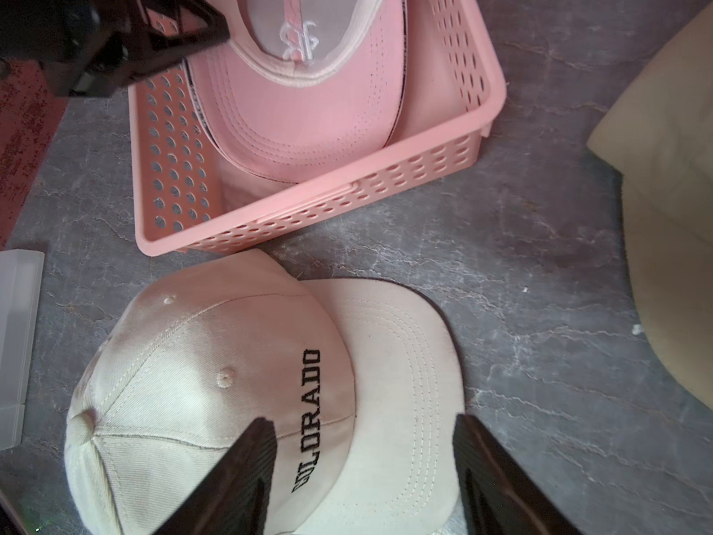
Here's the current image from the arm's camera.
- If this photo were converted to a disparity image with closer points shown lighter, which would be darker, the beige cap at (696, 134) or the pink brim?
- The pink brim.
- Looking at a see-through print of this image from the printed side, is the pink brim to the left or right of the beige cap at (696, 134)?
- Left.
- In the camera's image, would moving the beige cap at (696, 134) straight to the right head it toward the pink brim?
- No.
